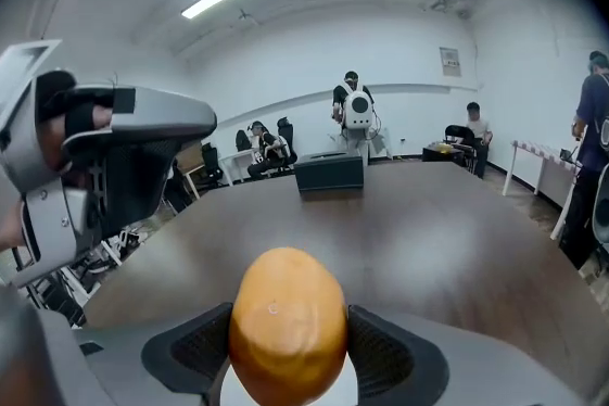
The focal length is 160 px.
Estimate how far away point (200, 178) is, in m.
4.138
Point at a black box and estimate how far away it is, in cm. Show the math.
Location: (328, 170)
Edge pixels: (295, 173), (363, 169)
Span in the image = √((363 - 295)² + (173 - 169)²) = 68 px
Physical span ≈ 21.5 cm
Distance = focal length × physical span / span in the image = 160 × 21.5 / 68 = 50.6 cm
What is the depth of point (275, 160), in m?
2.983
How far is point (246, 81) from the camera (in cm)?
285.7
